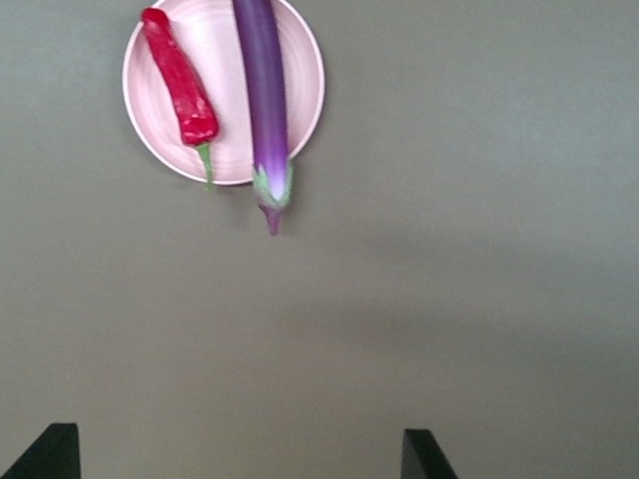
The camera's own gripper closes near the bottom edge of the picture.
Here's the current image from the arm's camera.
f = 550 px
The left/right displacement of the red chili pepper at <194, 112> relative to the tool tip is 0.069 metres left.
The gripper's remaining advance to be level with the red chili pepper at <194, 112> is 0.381 metres.
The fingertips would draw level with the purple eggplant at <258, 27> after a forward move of 0.361 metres.
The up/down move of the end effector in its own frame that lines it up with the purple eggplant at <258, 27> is 0.240 metres up.
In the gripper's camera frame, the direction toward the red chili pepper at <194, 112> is up.
